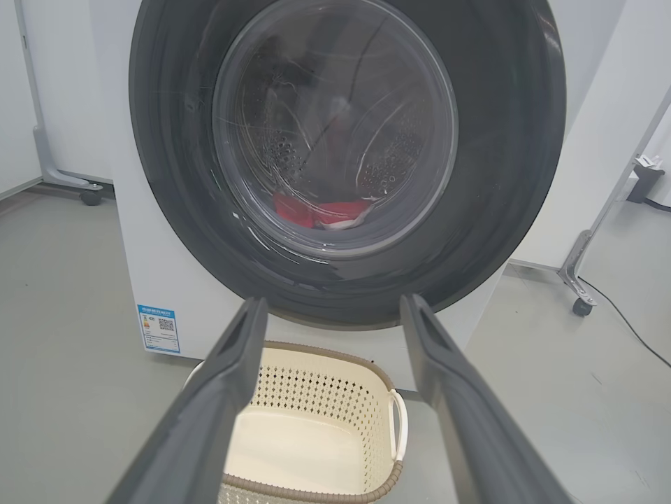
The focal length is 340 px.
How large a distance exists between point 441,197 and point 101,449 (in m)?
0.56

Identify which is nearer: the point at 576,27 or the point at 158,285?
the point at 576,27

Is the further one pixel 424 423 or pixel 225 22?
pixel 424 423

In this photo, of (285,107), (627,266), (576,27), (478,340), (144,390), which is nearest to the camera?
(576,27)

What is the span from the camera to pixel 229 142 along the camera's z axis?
1.355 ft

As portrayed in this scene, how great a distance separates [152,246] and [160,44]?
260 millimetres

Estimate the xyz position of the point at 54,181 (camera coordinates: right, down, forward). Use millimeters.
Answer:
(-799, -199, 932)

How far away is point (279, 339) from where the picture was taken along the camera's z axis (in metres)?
0.54

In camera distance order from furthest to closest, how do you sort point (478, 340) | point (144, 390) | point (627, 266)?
point (627, 266), point (478, 340), point (144, 390)

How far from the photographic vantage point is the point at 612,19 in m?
0.32

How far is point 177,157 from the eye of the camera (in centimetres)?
38.6

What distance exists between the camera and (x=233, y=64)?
0.37 meters

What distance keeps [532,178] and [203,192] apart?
0.35 m

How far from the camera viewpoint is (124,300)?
70.0 centimetres

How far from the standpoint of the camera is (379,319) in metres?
0.42

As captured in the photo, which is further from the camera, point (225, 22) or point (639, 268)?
point (639, 268)

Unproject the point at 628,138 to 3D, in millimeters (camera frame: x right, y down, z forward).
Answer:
(783, -301, 894)

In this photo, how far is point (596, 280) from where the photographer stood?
3.893 feet

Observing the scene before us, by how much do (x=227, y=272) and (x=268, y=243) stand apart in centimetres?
6.3

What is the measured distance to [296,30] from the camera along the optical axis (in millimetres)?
364

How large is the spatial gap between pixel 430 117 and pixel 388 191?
0.11 meters

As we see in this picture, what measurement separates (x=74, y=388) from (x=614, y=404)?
40.03 inches

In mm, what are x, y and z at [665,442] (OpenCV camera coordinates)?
(646, 372, 651)
